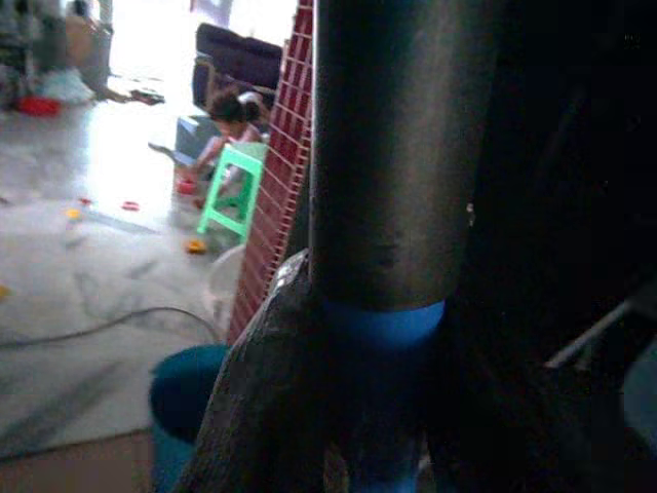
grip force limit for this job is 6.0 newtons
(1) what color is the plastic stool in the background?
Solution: light green
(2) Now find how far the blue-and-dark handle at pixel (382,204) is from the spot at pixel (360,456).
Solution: About 5.1 cm.
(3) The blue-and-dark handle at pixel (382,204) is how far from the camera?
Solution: About 5.6 cm.
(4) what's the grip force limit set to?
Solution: 6.0 newtons
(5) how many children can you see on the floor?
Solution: just one
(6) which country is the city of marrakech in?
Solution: marrakech is in morocco.
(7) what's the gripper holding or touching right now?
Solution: a thick pole, dark grey and blue
